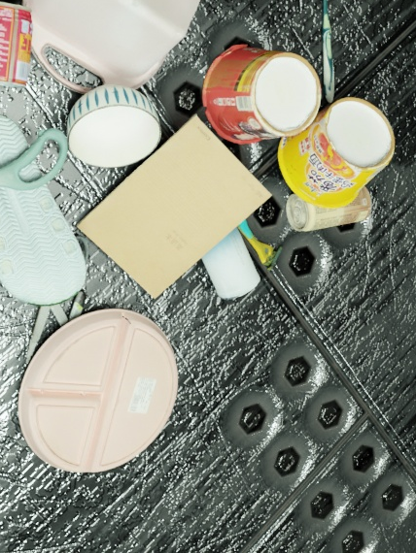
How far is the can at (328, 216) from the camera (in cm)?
129.4
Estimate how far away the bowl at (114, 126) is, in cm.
111.3
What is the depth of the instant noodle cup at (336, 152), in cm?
122.9
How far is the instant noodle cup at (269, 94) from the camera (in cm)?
119.6
